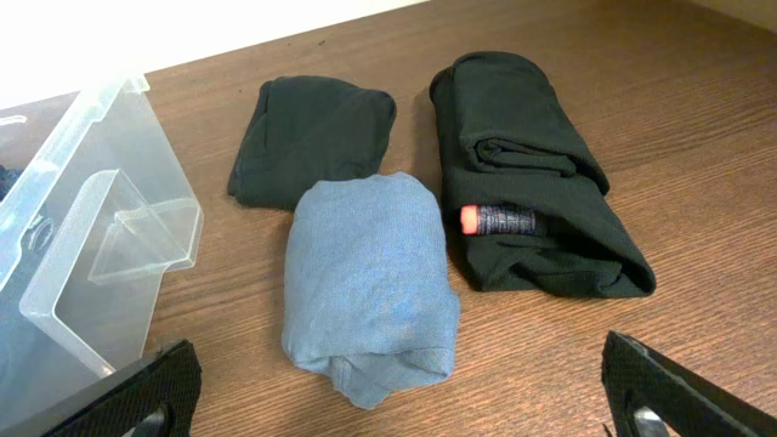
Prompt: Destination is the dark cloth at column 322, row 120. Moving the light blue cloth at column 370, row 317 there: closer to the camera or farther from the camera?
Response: Farther.

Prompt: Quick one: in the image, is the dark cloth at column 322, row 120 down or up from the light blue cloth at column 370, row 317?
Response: Up.

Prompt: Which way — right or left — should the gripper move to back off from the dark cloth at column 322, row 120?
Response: Right.

